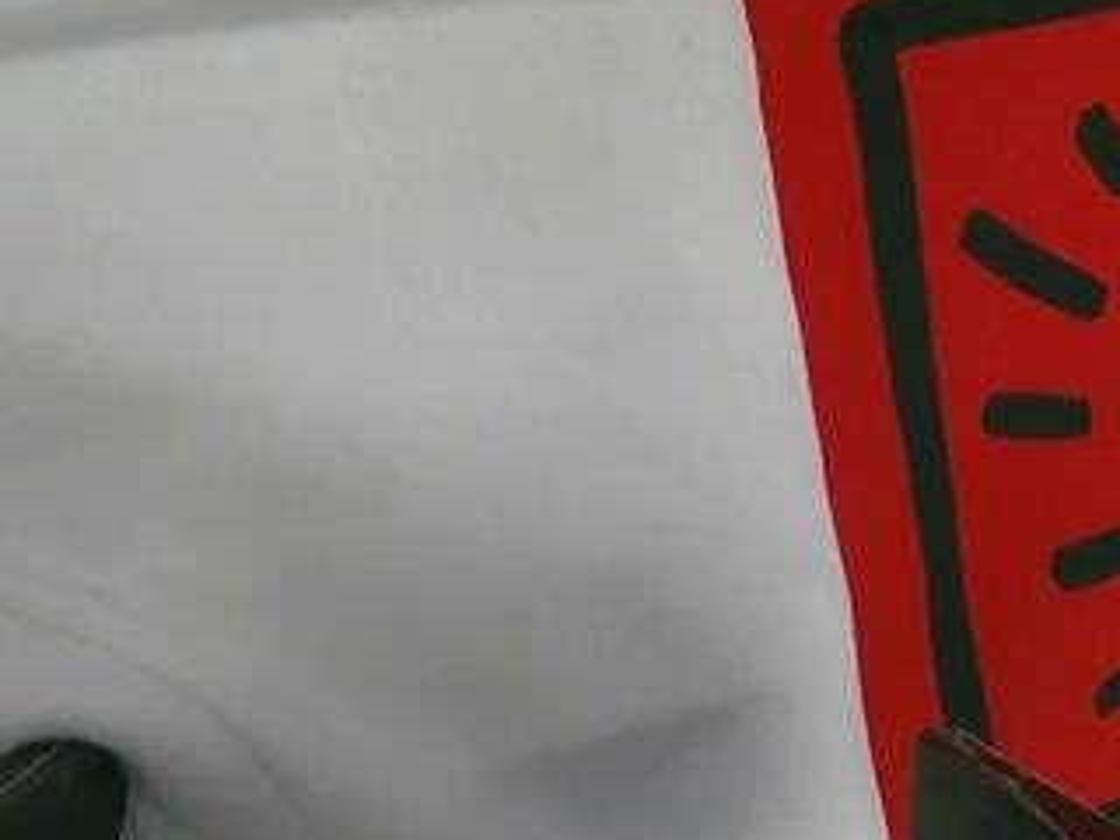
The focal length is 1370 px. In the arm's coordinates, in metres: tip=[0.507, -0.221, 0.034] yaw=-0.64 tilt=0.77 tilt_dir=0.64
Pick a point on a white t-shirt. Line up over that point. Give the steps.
White t-shirt: at (113, 236)
Going straight down, the gripper lands at: (476, 719)
Gap right in the image ≈ -0.040 m
Gap up in the image ≈ 0.055 m
Image right, in the arm's axes = (cos(yaw), sin(yaw)) = (cos(-0.64), sin(-0.64)) = (0.802, -0.597)
Image up, in the arm's axes = (-sin(yaw), cos(yaw)) = (0.597, 0.802)
Move = gap right * image right + gap up * image up = -0.040 * (0.802, -0.597) + 0.055 * (0.597, 0.802) = (0.001, 0.068) m
Goal = tip + move = (0.507, -0.221) + (0.001, 0.068) = (0.508, -0.153) m
Length of the move = sqrt(0.001^2 + 0.068^2) = 0.068 m
Lined up before the move (within 0.02 m)? 0.068 >= 0.02, so no
